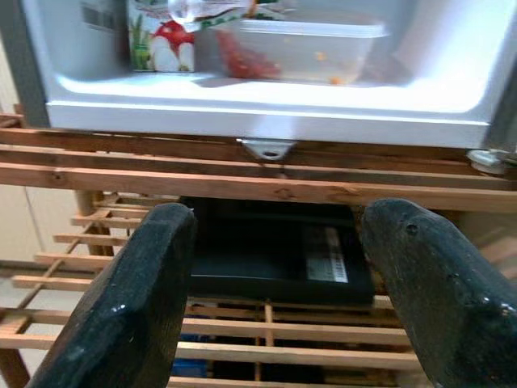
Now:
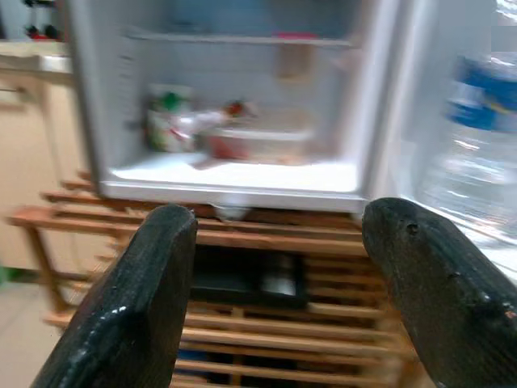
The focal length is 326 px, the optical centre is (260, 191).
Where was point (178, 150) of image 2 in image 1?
[172, 68]
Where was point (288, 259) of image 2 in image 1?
[334, 233]
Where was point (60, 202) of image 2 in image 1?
out of view
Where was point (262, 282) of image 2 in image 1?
[305, 266]
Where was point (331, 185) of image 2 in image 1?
[427, 106]
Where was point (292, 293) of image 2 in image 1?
[350, 280]
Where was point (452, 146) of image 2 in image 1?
out of view
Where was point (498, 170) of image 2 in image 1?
out of view
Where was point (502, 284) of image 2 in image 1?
on the gripper
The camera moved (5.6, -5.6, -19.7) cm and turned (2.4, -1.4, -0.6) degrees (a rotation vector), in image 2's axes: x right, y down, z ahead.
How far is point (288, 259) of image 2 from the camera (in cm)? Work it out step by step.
In image 1: (334, 233)
Lens distortion: small
With the camera's turn undone = (334, 233) rotated by (-2.4, 1.4, 0.6) degrees = (342, 248)
Parallax in x = 342 - 288 = 54 px
Pixels from centre = 342 - 260 = 82 px
Depth = (focal length * move right - pixels from centre * move ahead) / parallax = (326 * 5.6 - 82 * (-19.7)) / 54 = (1825.6 - (-1615.4)) / 54 = 3441 / 54 = 63.7 cm
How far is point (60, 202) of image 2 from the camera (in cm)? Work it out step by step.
In image 1: out of view, so can't triangulate
Depth ~ 49.4 cm
